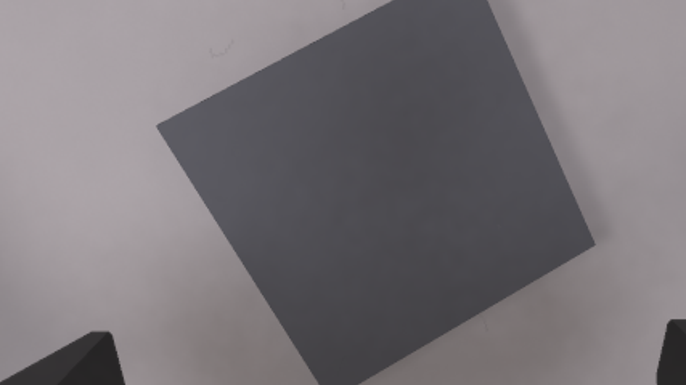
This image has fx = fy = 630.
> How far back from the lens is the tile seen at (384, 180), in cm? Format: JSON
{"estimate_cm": 17.5}
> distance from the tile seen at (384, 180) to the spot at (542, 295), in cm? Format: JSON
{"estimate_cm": 6.6}
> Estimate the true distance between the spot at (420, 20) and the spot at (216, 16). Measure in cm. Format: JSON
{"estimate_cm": 5.4}
